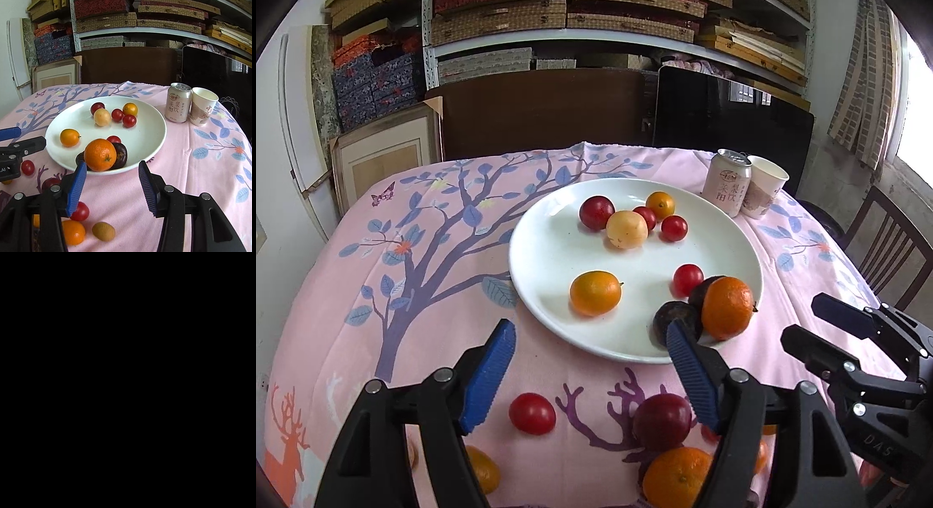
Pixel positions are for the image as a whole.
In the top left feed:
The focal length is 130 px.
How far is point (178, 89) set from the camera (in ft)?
0.911

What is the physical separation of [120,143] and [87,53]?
1092 millimetres

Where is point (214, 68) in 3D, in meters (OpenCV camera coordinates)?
(0.688, -0.439, 0.748)

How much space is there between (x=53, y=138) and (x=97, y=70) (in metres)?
0.966

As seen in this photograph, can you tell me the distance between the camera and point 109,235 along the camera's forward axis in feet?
0.365

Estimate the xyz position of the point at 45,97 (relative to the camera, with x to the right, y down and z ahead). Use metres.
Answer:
(-0.350, -0.132, 0.484)

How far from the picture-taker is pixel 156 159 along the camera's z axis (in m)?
0.227

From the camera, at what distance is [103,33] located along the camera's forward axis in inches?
34.85

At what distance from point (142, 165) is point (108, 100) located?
289 mm

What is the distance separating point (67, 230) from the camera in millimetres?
103

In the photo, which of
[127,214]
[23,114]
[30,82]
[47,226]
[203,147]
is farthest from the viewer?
[30,82]

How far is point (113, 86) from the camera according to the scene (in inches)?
19.49

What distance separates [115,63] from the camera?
3.302 ft

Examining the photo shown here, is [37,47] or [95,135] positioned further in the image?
[37,47]

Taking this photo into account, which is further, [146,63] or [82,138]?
[146,63]

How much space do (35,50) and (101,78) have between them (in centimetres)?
97.8

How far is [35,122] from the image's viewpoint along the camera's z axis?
335 millimetres
